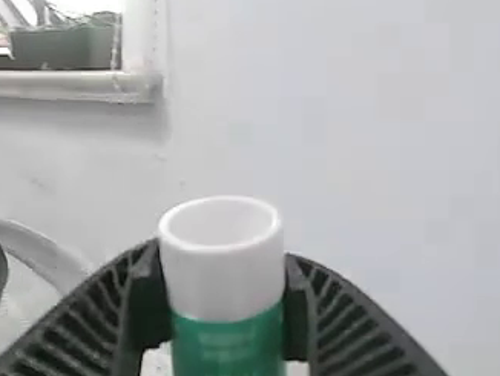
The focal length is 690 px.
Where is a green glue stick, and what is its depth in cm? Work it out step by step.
Pixel: (218, 336)
Endpoints: (172, 343), (282, 341)
Apparent size = √((282 - 172)² + (343 - 341)²) = 110 px
Actual size ≈ 1.9 cm
Distance from the camera = focal length × actual size / apparent size = 690 × 1.9 / 110 = 11.9 cm
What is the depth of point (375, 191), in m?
0.618
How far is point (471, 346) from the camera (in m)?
0.579
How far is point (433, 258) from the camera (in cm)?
59.0
